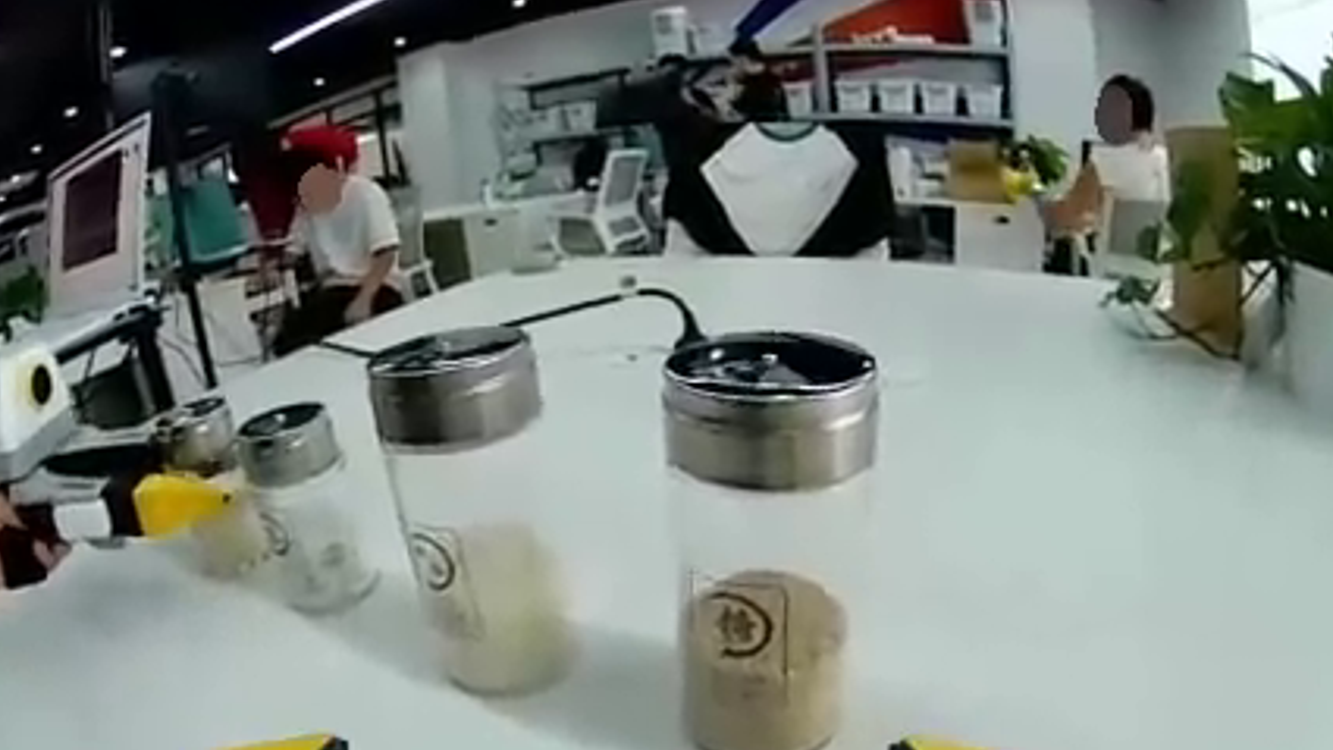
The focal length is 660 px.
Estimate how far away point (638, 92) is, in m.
3.515
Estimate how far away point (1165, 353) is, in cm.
50.9
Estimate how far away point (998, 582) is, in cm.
24.9
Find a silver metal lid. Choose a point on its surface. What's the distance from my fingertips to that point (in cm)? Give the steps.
Where the fingertips would meet: pixel (672, 721), depth: about 12.8 cm
Silver metal lid: pixel (766, 406), depth: about 13.7 cm
Ahead = object depth - fingertip depth = 13.7 - 12.8 = 0.9 cm
Right of the fingertips: about 2.0 cm
Down from the fingertips: about -6.5 cm
Straight-line distance = sqrt(ahead^2 + right^2 + down^2) = sqrt(0.9^2 + 2.0^2 + (-6.5)^2) = 6.9 cm
